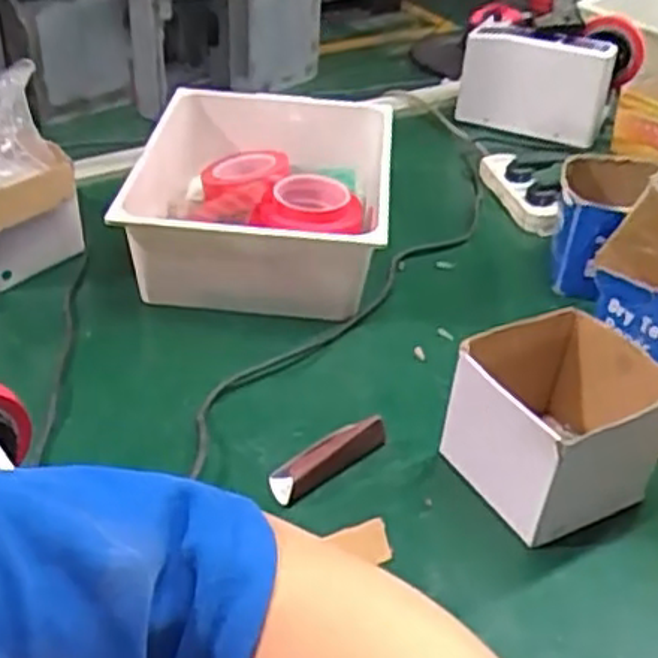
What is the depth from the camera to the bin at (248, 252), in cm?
106.4
